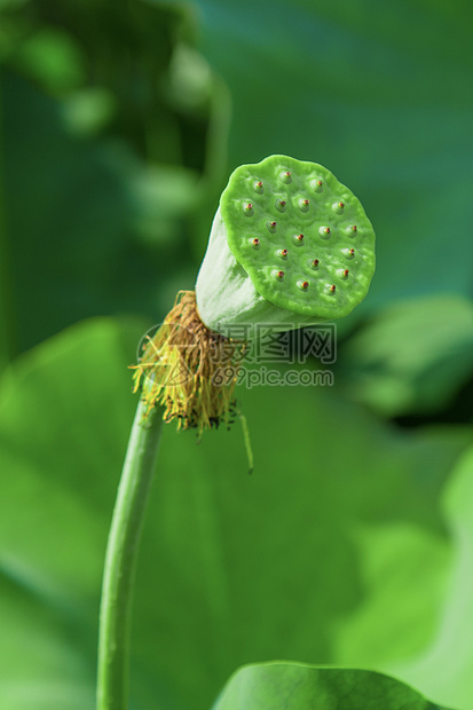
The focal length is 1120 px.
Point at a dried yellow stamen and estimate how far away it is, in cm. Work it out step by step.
Position in the image: (189, 369)
Opposite edges: (178, 293), (198, 433)
Size in the image = √((198 − 178)² + (433 − 293)²) = 141 px
Actual size ≈ 6.2 cm
Distance from the camera = focal length × actual size ÷ size in the image = 1120 × 6.2 ÷ 141 = 49.2 cm
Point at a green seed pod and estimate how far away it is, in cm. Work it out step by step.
Position in the image: (292, 234)
Opposite edges: (205, 323), (347, 188)
Size in the image = √((347 − 205)² + (323 − 188)²) = 196 px
Actual size ≈ 7.7 cm
Distance from the camera = focal length × actual size ÷ size in the image = 1120 × 7.7 ÷ 196 = 44.0 cm
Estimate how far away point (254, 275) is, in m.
0.42
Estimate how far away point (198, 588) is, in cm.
68.8
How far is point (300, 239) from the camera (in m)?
0.45
